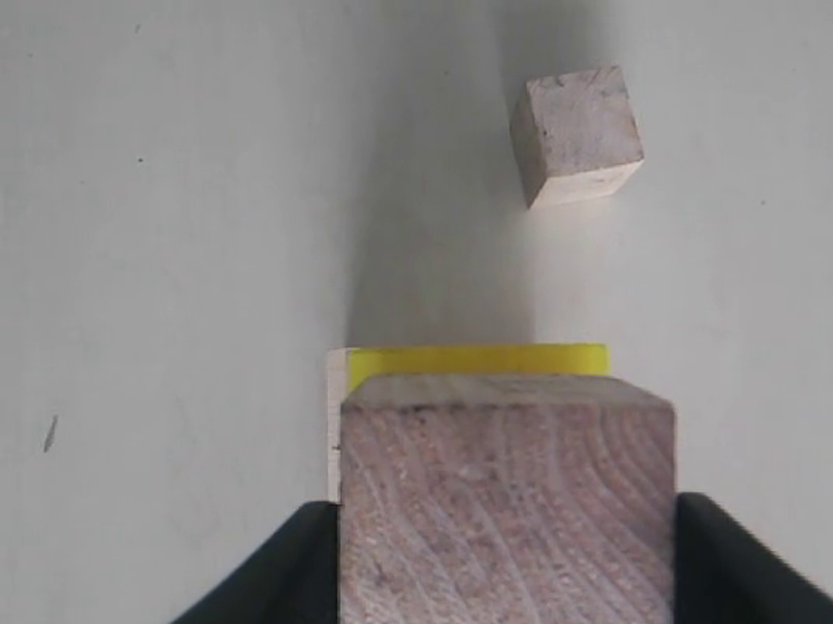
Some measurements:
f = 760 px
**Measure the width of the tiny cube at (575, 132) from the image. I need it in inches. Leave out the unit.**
2.0

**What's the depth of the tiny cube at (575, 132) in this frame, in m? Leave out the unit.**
0.290

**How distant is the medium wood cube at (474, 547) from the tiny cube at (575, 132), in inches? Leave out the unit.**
8.6

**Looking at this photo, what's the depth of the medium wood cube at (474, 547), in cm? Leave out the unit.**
10.4

